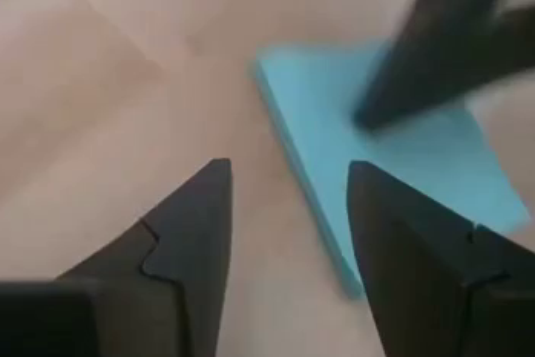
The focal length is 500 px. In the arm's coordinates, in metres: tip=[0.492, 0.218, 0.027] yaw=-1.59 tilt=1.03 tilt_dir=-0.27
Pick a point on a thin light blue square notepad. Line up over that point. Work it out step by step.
Thin light blue square notepad: pixel (433, 150)
Going straight down, the gripper lands at: (247, 238)
Error right in the picture ≈ 0.068 m
Error up in the picture ≈ 0.040 m
Picture right, in the arm's axes = (cos(yaw), sin(yaw)) = (cos(-1.59), sin(-1.59)) = (-0.019, -1.000)
Picture up, in the arm's axes = (-sin(yaw), cos(yaw)) = (1.000, -0.019)
Move = error right × picture right + error up × picture up = 0.068 × (-0.019, -1.000) + 0.040 × (1.000, -0.019) = (0.039, -0.069) m
Target = tip + move = (0.492, 0.218) + (0.039, -0.069) = (0.531, 0.149) m
Length of the move = √(0.039² + (-0.069)²) = 0.079 m
Lined up to begin with (within 0.02 m)? 0.079 ≥ 0.02, so no
